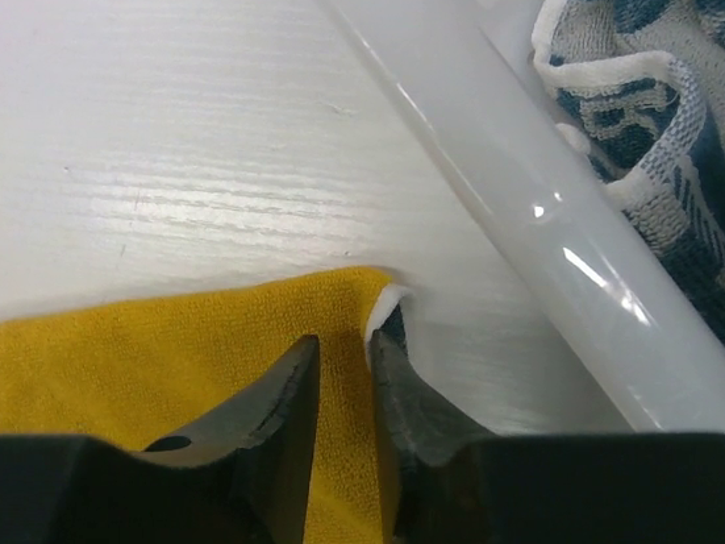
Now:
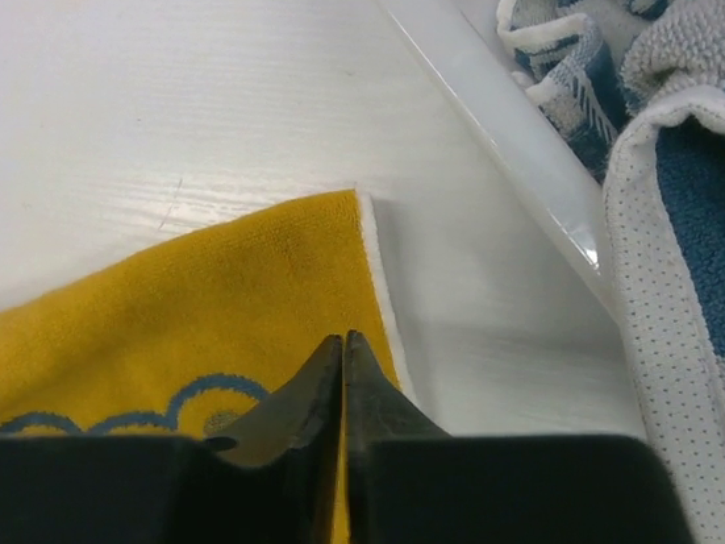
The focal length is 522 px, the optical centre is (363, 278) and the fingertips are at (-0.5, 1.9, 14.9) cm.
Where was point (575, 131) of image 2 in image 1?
[675, 245]
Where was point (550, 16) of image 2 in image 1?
[605, 44]
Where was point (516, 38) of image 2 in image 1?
[562, 76]
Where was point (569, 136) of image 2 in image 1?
[664, 252]
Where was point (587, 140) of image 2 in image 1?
[689, 256]
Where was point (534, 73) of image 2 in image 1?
[585, 122]
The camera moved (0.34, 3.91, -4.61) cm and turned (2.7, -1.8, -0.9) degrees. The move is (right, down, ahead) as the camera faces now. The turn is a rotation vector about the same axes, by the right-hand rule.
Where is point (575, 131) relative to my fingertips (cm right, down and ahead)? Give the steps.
Same point in image 1: (675, 245)
Lens distortion: small
Without the rotation = (675, 245) rotated by (-2.7, 1.8, 0.9) degrees = (697, 274)
Disparity in y = 274 - 131 = 143 px
Pixels from centre = 274 - 278 = -4 px
Depth = (focal length * move down - pixels from centre * move ahead) / disparity = (522 * 3.91 - (-4) * (-4.61)) / 143 = (2041.02 - 18.44) / 143 = 2022.58 / 143 = 14.1 cm
Right of the camera = (x - centre x) * depth / focal length = (575 - 363) * 14.1 / 522 = 5.7 cm
Down from the camera = (y - centre y) * depth / focal length = (131 - 278) * 14.1 / 522 = -4.0 cm
From the fingertips = (right, down, depth) - fingertips = (5.7, -4.0, 14.1) - (-0.5, 1.9, 14.9) = (6.2, -5.9, -0.8) cm
Would closing now pinch that exact spot? no
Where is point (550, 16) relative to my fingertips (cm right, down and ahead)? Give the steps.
Same point in image 1: (605, 44)
Lens distortion: small
Without the rotation = (605, 44) rotated by (-2.7, 1.8, 0.9) degrees = (624, 74)
Disparity in x = 624 - 550 = 74 px
Pixels from centre = 624 - 363 = 261 px
Depth = (focal length * move right - pixels from centre * move ahead) / disparity = (522 * 0.34 - 261 * (-4.61)) / 74 = (177.48 - (-1203.21)) / 74 = 1380.69 / 74 = 18.7 cm
Right of the camera ≈ 6.8 cm
Down from the camera ≈ -9.6 cm
From the fingertips = (right, down, depth) - fingertips = (6.8, -9.6, 18.7) - (-0.5, 1.9, 14.9) = (7.3, -11.5, 3.8) cm
Would closing now pinch that exact spot? no
